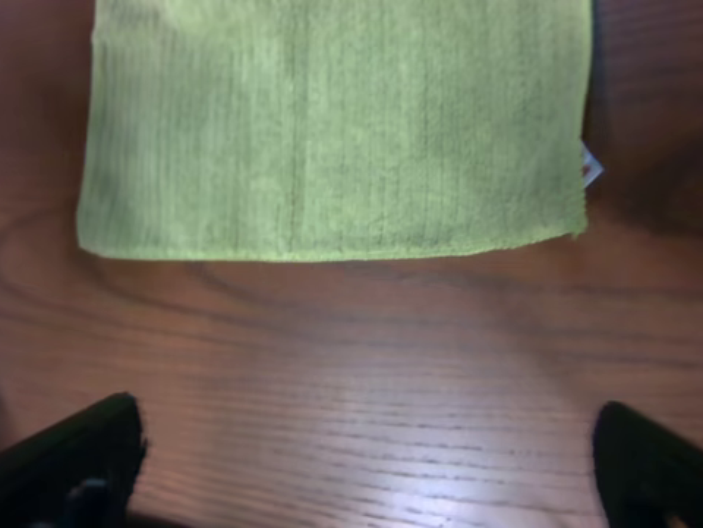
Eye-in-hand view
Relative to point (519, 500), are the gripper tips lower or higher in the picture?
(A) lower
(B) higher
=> B
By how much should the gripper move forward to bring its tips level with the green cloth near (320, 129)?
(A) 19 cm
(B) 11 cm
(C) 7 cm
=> A
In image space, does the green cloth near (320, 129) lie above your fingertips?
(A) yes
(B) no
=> A
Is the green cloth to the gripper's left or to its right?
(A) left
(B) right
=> A
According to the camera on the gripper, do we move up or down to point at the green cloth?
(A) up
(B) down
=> A
